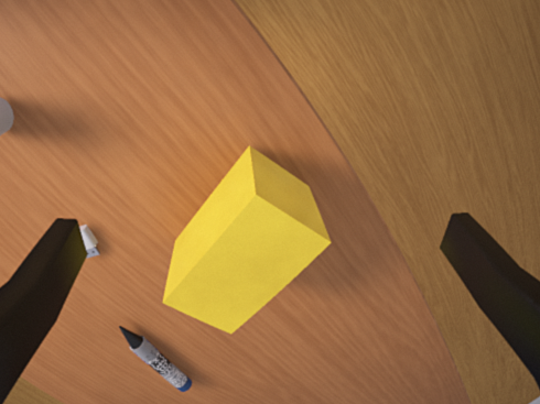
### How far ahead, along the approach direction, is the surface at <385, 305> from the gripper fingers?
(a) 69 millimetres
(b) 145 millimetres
b

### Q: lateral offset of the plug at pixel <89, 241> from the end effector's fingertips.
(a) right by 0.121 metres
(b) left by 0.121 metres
b

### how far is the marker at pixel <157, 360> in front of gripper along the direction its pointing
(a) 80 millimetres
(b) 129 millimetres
b

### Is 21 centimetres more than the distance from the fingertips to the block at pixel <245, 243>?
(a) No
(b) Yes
b

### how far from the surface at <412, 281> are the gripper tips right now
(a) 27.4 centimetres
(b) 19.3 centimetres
a

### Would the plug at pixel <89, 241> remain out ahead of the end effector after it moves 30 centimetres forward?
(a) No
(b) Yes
a

